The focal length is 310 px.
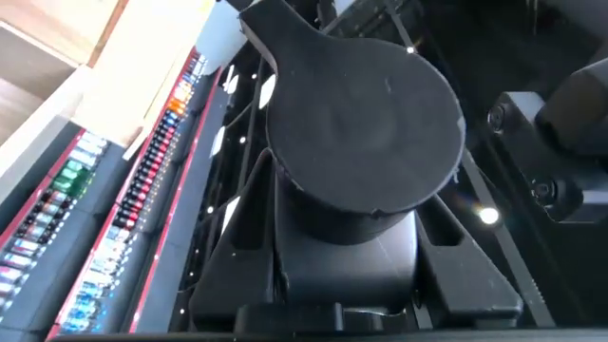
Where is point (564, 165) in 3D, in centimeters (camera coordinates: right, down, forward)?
(14.8, -0.3, 17.3)

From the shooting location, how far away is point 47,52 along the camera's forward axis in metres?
0.703

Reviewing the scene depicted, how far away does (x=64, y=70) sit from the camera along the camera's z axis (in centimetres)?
72.9

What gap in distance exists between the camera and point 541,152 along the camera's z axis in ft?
0.603

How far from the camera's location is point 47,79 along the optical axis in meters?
0.743

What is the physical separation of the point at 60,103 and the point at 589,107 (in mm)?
795

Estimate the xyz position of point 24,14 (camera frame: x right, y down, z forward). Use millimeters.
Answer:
(-593, -332, 653)

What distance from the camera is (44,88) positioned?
0.755 meters

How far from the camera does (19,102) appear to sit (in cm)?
73.3

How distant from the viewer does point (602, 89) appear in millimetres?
158

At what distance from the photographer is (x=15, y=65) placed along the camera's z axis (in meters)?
0.723

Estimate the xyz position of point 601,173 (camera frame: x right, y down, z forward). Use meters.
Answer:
(0.166, 0.002, 0.170)

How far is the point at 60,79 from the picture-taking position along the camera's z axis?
2.429 feet
